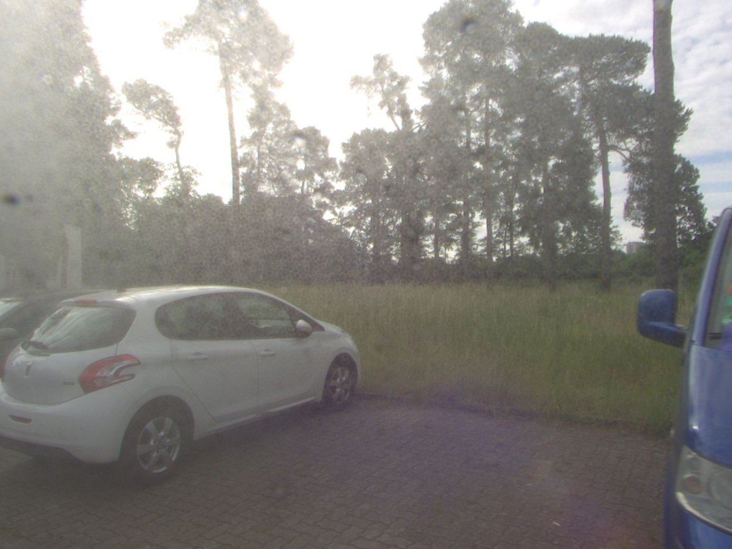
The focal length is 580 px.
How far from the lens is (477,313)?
36.6 ft

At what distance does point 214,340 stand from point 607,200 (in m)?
43.1

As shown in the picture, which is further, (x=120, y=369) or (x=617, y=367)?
(x=617, y=367)

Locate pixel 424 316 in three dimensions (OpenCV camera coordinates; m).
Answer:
(1.16, 0.80, 11.51)

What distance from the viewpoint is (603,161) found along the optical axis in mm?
43244

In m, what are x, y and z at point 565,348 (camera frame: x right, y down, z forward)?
(2.93, 1.03, 8.42)

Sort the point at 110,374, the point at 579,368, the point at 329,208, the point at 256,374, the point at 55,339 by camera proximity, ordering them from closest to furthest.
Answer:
the point at 110,374
the point at 55,339
the point at 256,374
the point at 579,368
the point at 329,208

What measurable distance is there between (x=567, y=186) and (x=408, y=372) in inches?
1905

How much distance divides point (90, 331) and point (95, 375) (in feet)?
1.60

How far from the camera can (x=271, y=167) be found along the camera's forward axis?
6110 centimetres

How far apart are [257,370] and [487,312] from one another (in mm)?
7823

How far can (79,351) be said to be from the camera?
4.39 meters

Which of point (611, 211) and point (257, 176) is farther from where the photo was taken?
point (257, 176)

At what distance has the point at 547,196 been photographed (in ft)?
147

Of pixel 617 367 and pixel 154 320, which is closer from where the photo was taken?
pixel 154 320

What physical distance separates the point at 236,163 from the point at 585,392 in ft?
92.7

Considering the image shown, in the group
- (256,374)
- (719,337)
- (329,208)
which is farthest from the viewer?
(329,208)

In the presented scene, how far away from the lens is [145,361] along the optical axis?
4439 mm

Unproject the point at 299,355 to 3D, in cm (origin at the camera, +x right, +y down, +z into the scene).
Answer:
(-69, 81, 596)

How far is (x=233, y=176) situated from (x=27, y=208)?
12.9 m

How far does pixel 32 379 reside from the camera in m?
4.48

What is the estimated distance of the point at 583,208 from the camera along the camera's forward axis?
2040 inches

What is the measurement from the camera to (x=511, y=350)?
8655 mm
